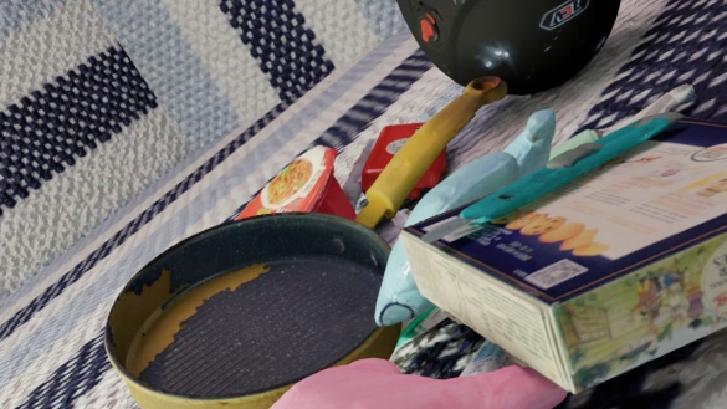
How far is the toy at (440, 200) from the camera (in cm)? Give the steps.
Opposite edges: (543, 109), (378, 325)
Real size: about 16.5 cm
Size in the image = sqrt((543 - 378)^2 + (325 - 109)^2) = 272 px
Focal length: about 1140 px
Depth = focal length * real size / size in the image = 1140 * 16.5 / 272 = 69.2 cm
